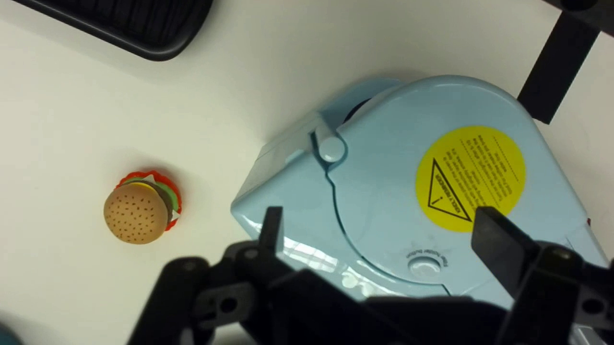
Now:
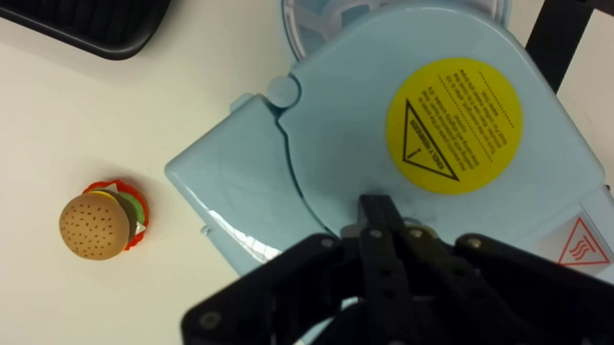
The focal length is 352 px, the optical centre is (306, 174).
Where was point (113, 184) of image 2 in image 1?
[150, 175]
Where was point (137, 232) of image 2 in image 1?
[172, 219]
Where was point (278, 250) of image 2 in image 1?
[333, 260]
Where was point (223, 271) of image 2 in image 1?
hidden
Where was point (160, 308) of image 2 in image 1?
hidden
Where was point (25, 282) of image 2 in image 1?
[64, 259]
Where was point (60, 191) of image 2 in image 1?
[98, 178]
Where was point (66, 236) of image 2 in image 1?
[112, 223]
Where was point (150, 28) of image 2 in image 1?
[190, 31]
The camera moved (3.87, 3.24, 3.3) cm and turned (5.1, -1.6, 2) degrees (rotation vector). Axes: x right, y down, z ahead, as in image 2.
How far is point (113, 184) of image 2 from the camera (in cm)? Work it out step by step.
Match in image 1: (150, 175)
Lens distortion: small
Without the rotation = (150, 175) rotated by (-5.1, 1.6, -2) degrees = (162, 211)
Shift in x = 162 - 113 = 49 px
Pixels from centre = 162 - 306 = -144 px
Depth = (focal length · move right - pixels from centre · move ahead) / shift = (352 · 3.87 - (-144) · 3.3) / 49 = (1362.24 - (-475.2)) / 49 = 1837.44 / 49 = 37.5 cm
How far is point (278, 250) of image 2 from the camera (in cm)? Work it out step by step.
Match in image 1: (333, 260)
Lens distortion: small
Without the rotation = (333, 260) rotated by (-5.1, 1.6, -2) degrees = (347, 293)
Shift in x = 347 - 278 = 69 px
Pixels from centre = 347 - 306 = 41 px
Depth = (focal length · move right - pixels from centre · move ahead) / shift = (352 · 3.87 - 41 · 3.3) / 69 = (1362.24 - 135.3) / 69 = 1226.94 / 69 = 17.8 cm
